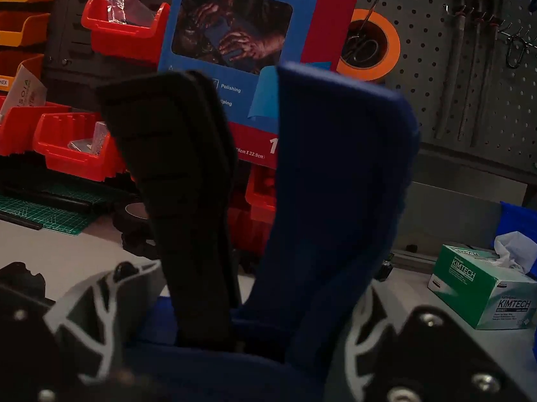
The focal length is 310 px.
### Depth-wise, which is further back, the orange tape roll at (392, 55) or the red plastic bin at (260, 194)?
orange tape roll

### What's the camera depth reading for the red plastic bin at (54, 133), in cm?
41

